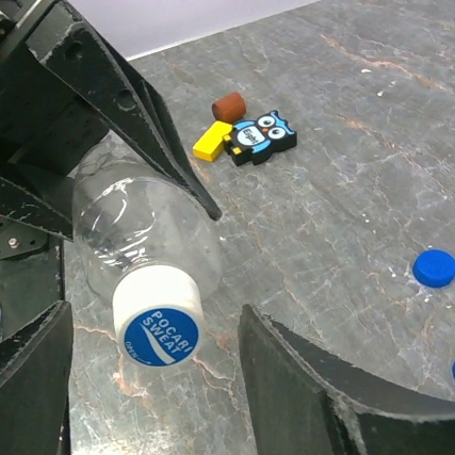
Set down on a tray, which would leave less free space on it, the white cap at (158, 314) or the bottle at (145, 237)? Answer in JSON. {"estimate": "the bottle"}
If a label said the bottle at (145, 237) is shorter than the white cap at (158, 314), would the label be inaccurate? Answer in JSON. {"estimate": "yes"}
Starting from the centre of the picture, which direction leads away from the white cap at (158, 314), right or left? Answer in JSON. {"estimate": "right"}
